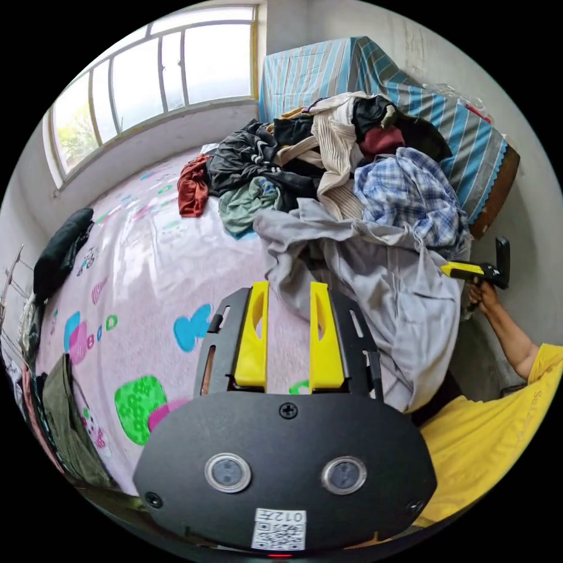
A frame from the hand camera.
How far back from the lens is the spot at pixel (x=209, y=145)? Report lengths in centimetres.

101.1 centimeters

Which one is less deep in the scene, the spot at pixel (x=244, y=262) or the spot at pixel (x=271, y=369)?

the spot at pixel (x=271, y=369)

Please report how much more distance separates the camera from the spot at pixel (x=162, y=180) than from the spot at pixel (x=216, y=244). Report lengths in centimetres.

36.2 centimeters

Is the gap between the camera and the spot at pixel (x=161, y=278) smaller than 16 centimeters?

no

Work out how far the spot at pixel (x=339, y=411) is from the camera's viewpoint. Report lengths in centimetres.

4.6 centimeters

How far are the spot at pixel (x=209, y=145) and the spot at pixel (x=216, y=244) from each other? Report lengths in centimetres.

133.4 centimeters

